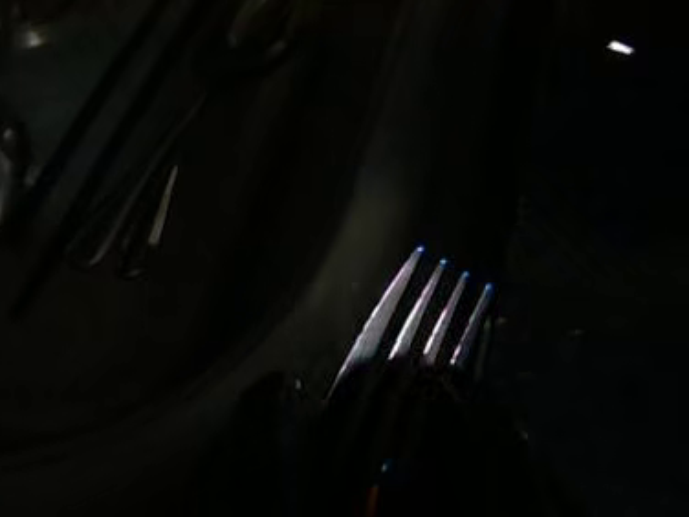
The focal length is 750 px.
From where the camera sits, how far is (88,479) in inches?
3.89

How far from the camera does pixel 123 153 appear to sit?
0.35 m

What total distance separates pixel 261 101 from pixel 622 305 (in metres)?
0.27

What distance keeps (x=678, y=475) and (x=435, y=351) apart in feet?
0.17

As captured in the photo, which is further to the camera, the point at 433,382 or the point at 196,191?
the point at 196,191

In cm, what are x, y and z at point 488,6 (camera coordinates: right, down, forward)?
(2.9, -5.0, 14.9)

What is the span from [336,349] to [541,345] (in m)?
0.04

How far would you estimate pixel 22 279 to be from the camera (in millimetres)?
320

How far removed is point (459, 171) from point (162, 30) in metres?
0.29

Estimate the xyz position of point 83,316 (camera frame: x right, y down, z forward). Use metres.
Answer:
(-0.115, 0.026, 0.322)

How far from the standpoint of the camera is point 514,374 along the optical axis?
4.88 inches

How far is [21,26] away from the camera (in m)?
0.36

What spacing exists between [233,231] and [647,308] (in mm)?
242

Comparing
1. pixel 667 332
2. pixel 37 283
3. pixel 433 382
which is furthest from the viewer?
pixel 37 283

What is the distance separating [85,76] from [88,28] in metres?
0.03

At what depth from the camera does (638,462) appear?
0.13 metres

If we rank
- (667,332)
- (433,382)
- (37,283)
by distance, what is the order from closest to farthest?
1. (433,382)
2. (667,332)
3. (37,283)

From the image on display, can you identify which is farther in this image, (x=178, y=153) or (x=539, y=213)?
(x=178, y=153)

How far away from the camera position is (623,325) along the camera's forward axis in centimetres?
13.1

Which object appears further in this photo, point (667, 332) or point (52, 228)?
point (52, 228)

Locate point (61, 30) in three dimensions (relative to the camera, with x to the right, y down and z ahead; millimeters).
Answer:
(-144, -116, 368)

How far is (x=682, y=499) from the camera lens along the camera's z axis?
127mm

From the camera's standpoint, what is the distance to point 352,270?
121 mm
